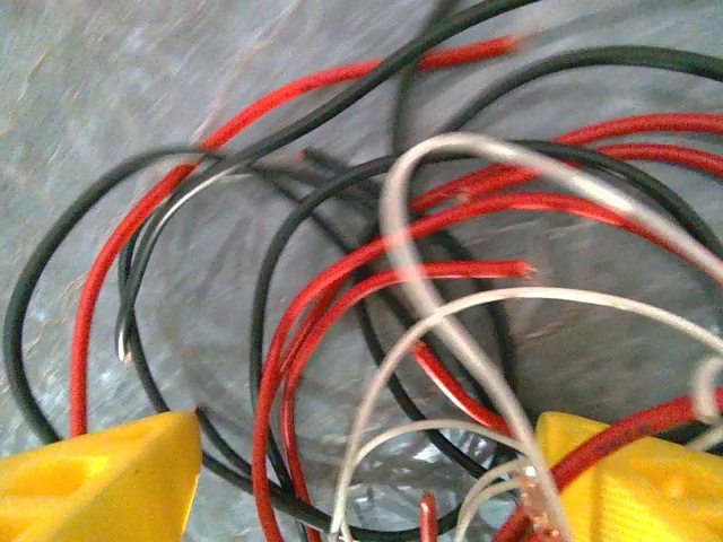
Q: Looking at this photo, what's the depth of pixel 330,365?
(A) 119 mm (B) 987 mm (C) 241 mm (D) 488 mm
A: (A) 119 mm
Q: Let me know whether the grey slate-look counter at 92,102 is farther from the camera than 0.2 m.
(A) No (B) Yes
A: (A) No
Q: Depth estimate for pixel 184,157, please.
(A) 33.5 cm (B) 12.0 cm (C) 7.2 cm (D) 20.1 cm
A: (B) 12.0 cm
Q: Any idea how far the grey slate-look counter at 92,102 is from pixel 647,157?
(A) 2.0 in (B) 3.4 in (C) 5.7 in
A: (C) 5.7 in
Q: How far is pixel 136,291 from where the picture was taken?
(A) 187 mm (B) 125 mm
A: (B) 125 mm
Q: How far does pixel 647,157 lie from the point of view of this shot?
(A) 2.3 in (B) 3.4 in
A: (B) 3.4 in
